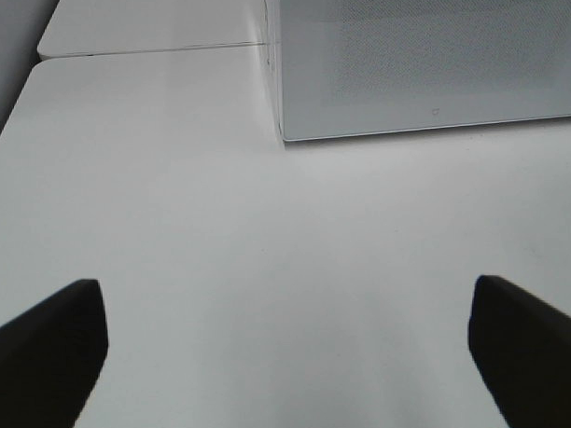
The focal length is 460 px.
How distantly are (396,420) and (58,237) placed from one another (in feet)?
1.15

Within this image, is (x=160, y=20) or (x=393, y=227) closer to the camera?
(x=393, y=227)

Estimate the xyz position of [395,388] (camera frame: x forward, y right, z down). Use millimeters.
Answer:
(358, 83, 132)

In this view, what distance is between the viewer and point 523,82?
0.48 meters

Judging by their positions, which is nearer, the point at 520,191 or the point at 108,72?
the point at 520,191

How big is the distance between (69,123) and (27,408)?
549mm

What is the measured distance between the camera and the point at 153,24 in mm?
714

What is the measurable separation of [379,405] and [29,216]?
1.254 ft

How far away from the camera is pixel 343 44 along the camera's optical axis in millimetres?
423

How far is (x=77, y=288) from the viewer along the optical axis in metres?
0.11

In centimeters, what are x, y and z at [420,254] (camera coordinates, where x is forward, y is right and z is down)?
(43.1, 12.5, 3.7)

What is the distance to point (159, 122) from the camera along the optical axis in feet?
1.85

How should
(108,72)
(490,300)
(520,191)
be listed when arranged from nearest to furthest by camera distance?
(490,300) < (520,191) < (108,72)

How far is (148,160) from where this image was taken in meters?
0.52

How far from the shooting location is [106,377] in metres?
0.37

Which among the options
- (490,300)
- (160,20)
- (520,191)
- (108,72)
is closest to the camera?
(490,300)

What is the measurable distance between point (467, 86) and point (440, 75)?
37 millimetres

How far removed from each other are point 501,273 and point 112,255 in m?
0.36

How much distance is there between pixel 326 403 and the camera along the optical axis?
35.3 cm

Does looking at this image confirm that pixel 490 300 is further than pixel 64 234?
No

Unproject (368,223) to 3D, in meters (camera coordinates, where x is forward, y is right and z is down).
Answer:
(0.455, 0.082, 0.009)

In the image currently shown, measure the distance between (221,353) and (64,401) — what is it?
0.29 metres

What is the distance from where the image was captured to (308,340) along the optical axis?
1.260ft
